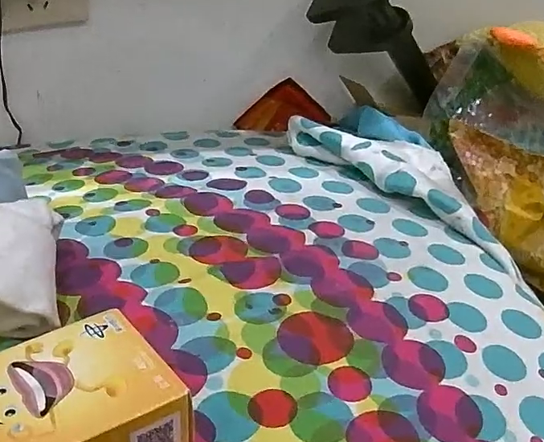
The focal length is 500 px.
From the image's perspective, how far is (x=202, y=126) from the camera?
47.8 centimetres

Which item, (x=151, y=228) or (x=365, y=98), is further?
(x=365, y=98)

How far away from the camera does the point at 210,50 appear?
447 millimetres

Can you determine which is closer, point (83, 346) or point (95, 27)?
point (83, 346)

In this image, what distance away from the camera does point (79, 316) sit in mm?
207

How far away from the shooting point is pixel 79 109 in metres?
0.43

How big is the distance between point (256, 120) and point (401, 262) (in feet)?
0.83

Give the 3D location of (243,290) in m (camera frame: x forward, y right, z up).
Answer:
(0.234, -0.014, -0.033)

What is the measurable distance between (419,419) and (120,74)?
38.7 centimetres

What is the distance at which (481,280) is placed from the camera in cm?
27.2

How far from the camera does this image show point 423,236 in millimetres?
313

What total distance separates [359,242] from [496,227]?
0.368ft

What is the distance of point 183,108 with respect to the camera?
465 millimetres

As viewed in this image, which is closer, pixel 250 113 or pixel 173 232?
pixel 173 232

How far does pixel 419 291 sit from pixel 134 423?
175mm

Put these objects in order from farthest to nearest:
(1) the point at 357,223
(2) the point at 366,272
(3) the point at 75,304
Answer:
(1) the point at 357,223 → (2) the point at 366,272 → (3) the point at 75,304

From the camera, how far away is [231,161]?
0.40 meters

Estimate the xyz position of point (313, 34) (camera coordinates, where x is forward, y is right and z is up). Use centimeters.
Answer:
(46.6, 4.6, 18.7)

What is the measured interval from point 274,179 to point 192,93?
0.15 metres

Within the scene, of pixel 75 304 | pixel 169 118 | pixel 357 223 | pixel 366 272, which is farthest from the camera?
pixel 169 118

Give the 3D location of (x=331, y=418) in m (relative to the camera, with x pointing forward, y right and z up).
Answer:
(0.167, 0.023, -0.069)

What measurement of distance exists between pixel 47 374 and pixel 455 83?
41.8 centimetres

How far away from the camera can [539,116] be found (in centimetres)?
41.7
